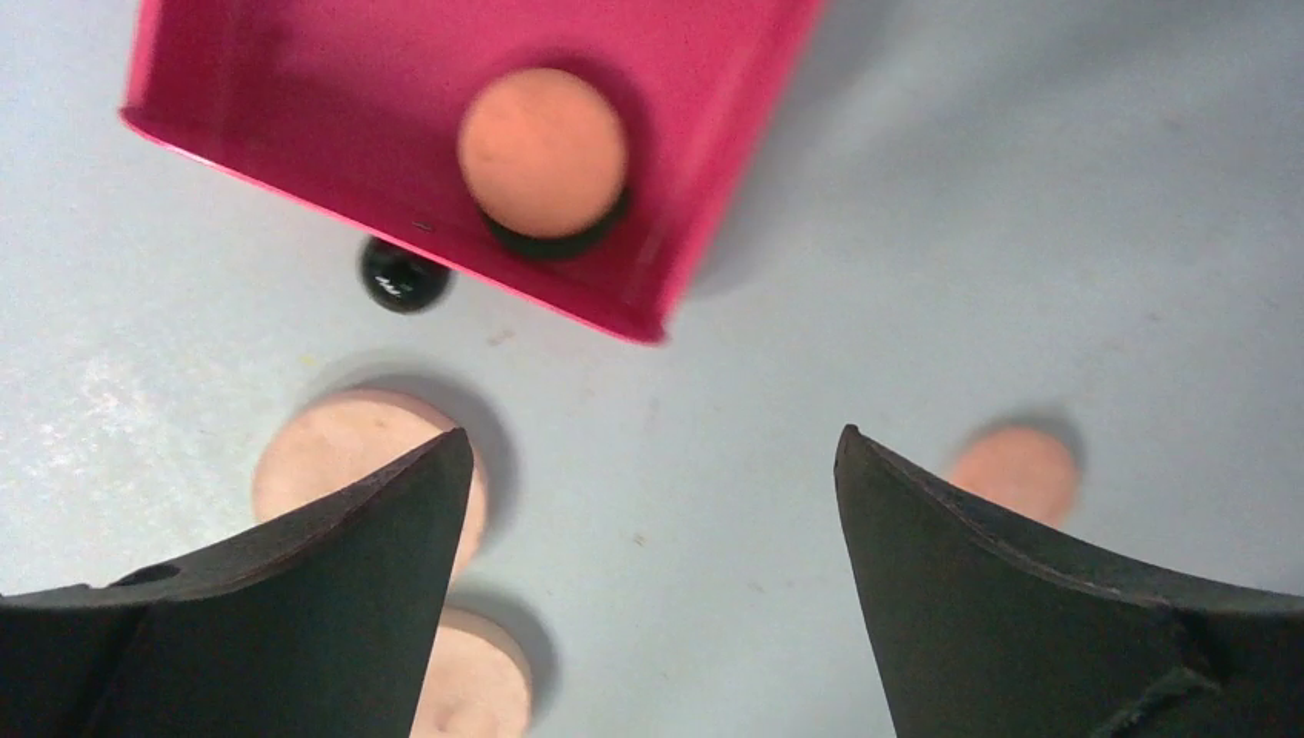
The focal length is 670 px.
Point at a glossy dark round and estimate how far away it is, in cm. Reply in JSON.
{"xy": [405, 280], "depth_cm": 21.4}
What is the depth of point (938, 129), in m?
0.244
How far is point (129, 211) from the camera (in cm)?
23.2
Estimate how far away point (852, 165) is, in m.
0.246
